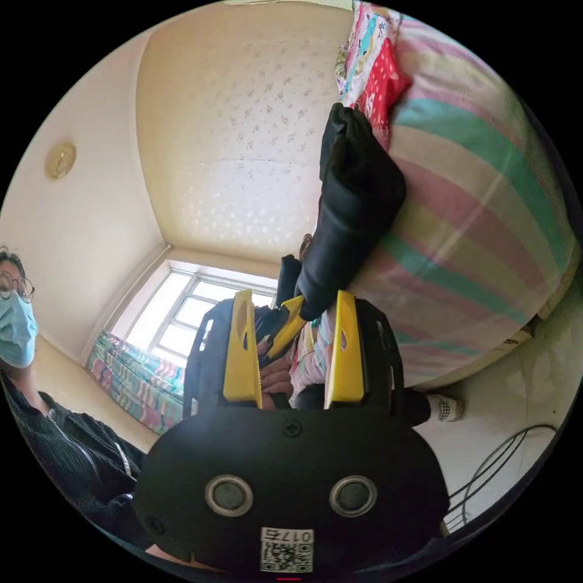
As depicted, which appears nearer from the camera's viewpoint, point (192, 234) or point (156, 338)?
point (156, 338)

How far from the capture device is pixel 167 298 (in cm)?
239.2

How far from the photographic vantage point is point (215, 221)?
89.70 inches

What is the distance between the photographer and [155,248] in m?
2.499

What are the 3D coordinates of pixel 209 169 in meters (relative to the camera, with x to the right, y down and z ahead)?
(-1.053, -1.615, 1.660)

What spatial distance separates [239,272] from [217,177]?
1.420 meters

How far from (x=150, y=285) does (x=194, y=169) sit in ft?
6.503

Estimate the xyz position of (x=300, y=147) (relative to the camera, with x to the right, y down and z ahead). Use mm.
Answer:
(96, -1551, 1373)

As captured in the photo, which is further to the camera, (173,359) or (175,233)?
(175,233)

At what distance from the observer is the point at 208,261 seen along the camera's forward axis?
8.605 ft

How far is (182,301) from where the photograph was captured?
2378 millimetres

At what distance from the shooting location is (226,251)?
2.694m

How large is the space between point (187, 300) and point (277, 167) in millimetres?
2292

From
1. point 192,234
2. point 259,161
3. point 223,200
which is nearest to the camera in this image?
point 259,161

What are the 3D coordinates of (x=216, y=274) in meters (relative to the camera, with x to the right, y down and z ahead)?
(-1.263, -0.366, 2.679)

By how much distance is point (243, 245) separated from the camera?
2.552 metres

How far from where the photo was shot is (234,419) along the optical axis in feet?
0.148

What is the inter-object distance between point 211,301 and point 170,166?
84.03 inches

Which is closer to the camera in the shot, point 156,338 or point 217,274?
point 156,338

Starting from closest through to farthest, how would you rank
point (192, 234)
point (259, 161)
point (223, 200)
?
point (259, 161)
point (223, 200)
point (192, 234)

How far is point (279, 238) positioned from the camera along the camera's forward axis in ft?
7.724

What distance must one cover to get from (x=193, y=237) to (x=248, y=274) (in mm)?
1250

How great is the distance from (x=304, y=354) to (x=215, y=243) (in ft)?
8.853
